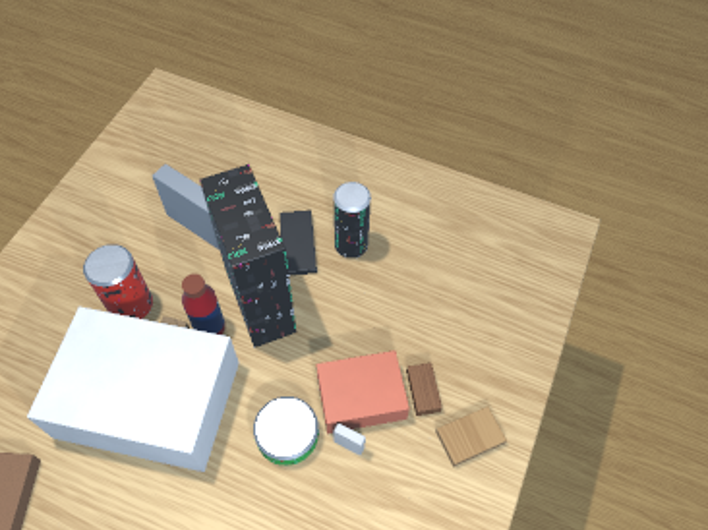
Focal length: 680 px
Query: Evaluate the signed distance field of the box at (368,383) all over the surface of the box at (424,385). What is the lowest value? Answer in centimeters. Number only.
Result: 1.3
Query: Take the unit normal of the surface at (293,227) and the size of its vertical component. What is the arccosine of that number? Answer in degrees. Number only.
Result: 0
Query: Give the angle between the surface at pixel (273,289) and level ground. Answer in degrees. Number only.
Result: 90
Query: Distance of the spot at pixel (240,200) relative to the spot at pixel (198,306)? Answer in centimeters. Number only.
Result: 16.7
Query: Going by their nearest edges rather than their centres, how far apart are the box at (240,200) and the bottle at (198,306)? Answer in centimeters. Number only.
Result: 2.6
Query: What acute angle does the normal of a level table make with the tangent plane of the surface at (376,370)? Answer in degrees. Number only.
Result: 90
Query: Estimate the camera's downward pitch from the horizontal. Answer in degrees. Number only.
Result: 59
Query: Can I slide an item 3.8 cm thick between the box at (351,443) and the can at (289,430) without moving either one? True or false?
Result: False
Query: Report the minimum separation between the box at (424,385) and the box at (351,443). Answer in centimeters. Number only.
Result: 8.3
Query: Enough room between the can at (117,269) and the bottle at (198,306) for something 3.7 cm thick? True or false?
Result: True
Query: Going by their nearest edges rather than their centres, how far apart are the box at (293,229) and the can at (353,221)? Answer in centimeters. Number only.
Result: 3.1
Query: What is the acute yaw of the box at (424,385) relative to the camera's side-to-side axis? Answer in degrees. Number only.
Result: 81
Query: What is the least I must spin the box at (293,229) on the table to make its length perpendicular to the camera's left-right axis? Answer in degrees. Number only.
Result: 8
